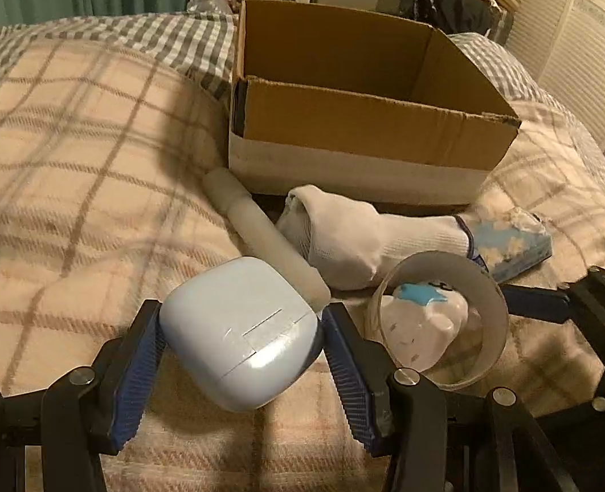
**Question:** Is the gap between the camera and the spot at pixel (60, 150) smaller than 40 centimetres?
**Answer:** Yes

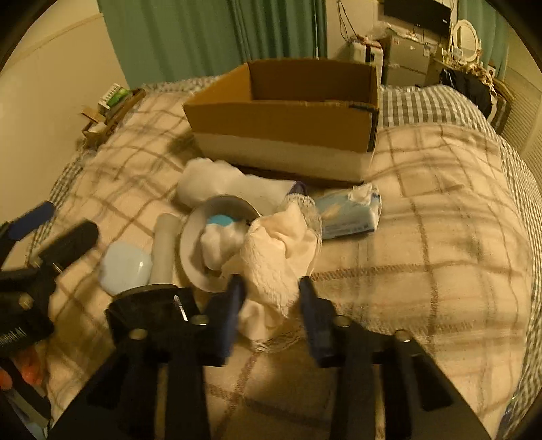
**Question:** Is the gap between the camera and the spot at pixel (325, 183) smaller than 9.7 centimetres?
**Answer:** No

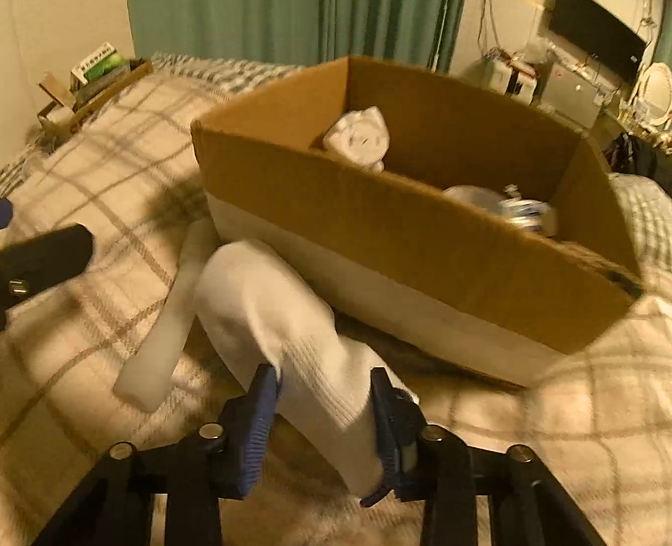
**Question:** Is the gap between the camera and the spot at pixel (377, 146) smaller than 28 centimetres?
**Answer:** Yes

